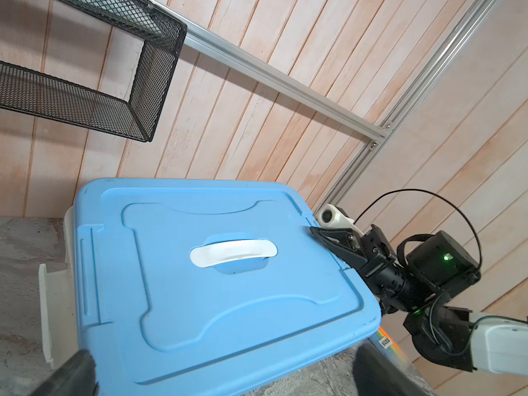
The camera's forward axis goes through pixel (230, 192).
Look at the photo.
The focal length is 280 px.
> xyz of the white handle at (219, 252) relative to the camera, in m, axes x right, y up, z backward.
-0.005, -0.053, -0.315
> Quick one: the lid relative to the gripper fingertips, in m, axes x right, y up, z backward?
-0.006, -0.039, -0.178
